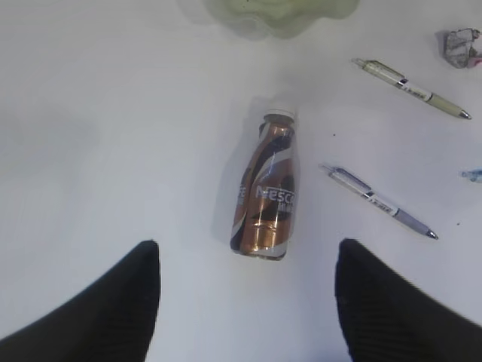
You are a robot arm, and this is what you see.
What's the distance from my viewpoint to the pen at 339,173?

413 mm.

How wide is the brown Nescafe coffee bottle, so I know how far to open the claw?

53 mm.

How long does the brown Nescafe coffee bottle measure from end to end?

153 mm.

